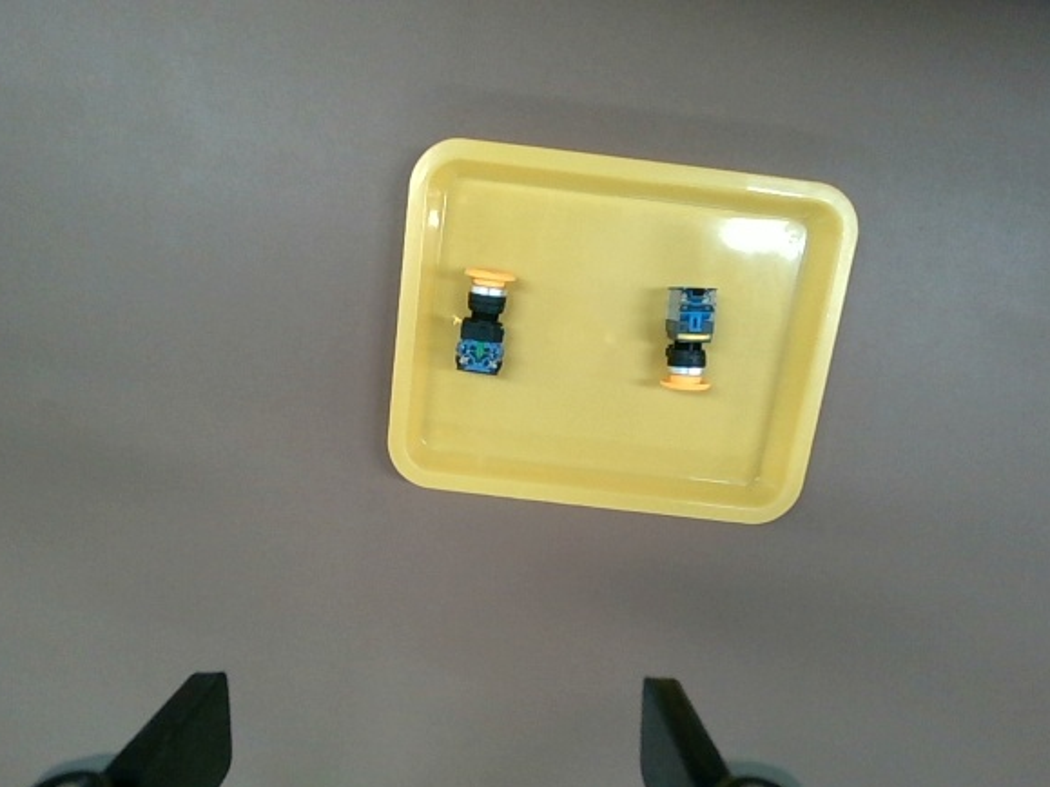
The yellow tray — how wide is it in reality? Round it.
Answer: Around 33 centimetres
